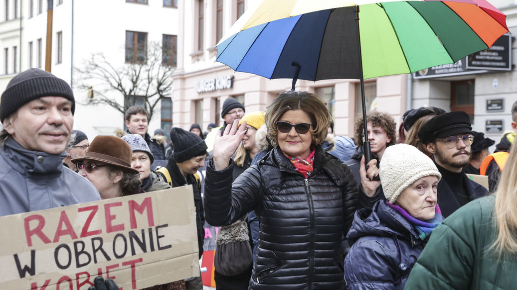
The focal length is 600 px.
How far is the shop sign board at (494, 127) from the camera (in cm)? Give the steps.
Opposite edges: (485, 126), (503, 126)
Actual size ≈ 33.9 cm
Apparent size = 503 - 485 = 18 px
Distance from the camera = focal length · actual size / apparent size = 600 · 33.9 / 18 = 1130.0 cm
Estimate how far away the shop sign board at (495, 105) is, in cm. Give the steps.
Opposite edges: (485, 105), (503, 105)
Actual size ≈ 33.7 cm
Apparent size = 503 - 485 = 18 px
Distance from the camera = focal length · actual size / apparent size = 600 · 33.7 / 18 = 1123.3 cm
